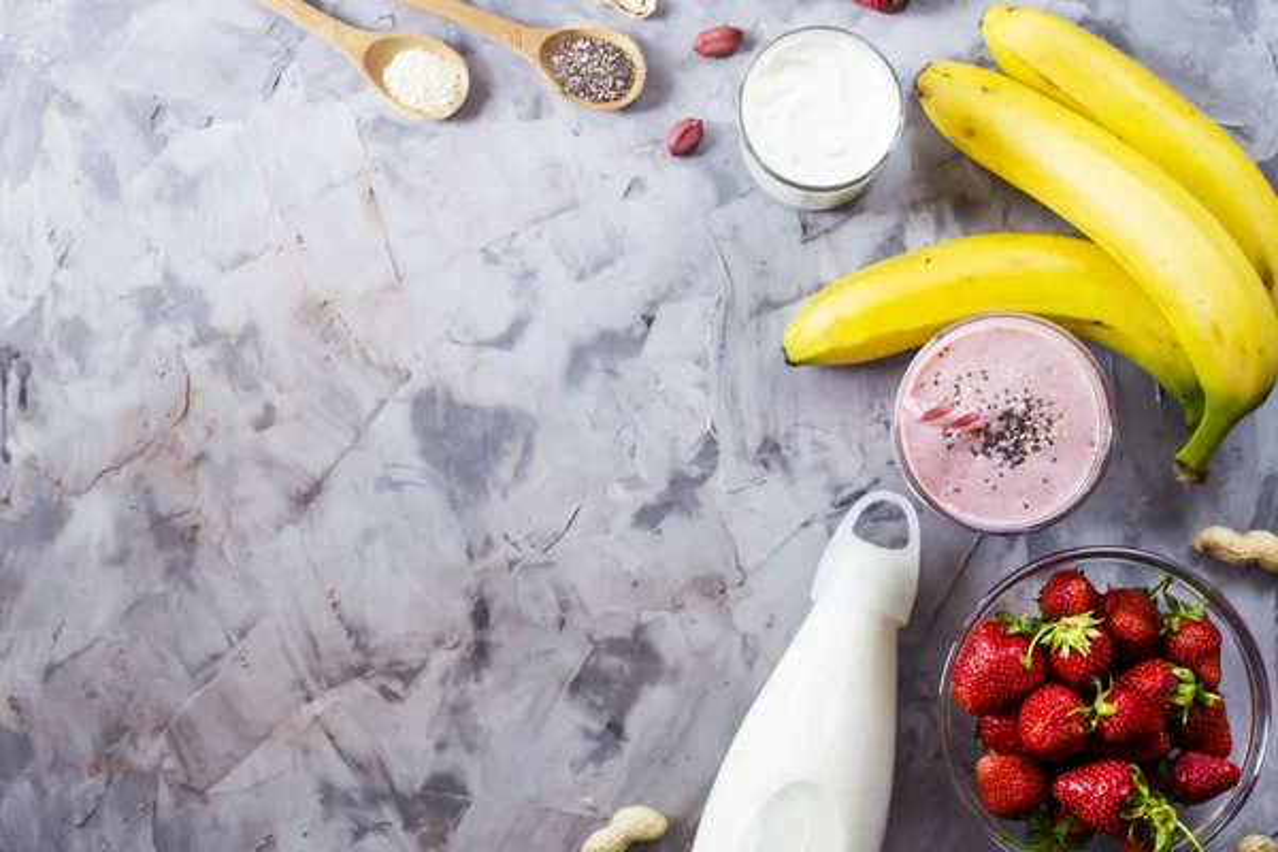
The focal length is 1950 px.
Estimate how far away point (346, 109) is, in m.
0.776
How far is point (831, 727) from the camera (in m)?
0.717
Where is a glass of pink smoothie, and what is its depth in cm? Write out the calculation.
Position in the image: (1004, 422)
Edges: (897, 454), (1110, 392)
Span in pixels = √((1110 − 897)² + (454 − 392)²) = 222 px
True span ≈ 8.2 cm
Distance from the camera = focal length × true span ÷ span in pixels = 1950 × 8.2 ÷ 222 = 72.0 cm
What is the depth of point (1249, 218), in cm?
72.1
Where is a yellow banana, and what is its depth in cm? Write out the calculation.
Position in the image: (993, 286)
Edges: (814, 299), (1159, 312)
Span in pixels = √((1159 − 814)² + (312 − 299)²) = 345 px
True span ≈ 13.0 cm
Distance from the camera = focal length × true span ÷ span in pixels = 1950 × 13.0 ÷ 345 = 73.5 cm
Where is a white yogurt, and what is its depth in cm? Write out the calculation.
Position in the image: (818, 118)
Edges: (799, 205), (838, 30)
Span in pixels = √((838 − 799)² + (205 − 30)²) = 179 px
True span ≈ 6.8 cm
Distance from the camera = focal length × true span ÷ span in pixels = 1950 × 6.8 ÷ 179 = 74.1 cm
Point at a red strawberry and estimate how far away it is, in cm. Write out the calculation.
Position in the image: (997, 667)
Edges: (963, 708), (1031, 625)
Span in pixels = √((1031 − 963)² + (708 − 625)²) = 107 px
True span ≈ 3.8 cm
Distance from the camera = focal length × true span ÷ span in pixels = 1950 × 3.8 ÷ 107 = 69.3 cm
